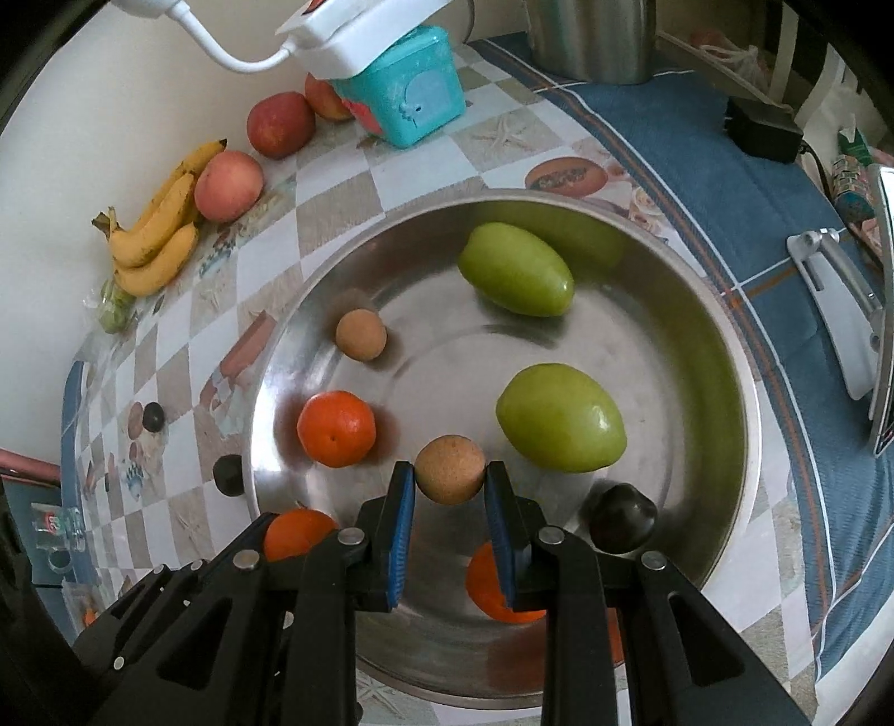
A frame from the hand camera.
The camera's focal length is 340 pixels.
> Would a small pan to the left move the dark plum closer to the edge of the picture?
yes
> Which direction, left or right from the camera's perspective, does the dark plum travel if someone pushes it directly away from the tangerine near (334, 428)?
right
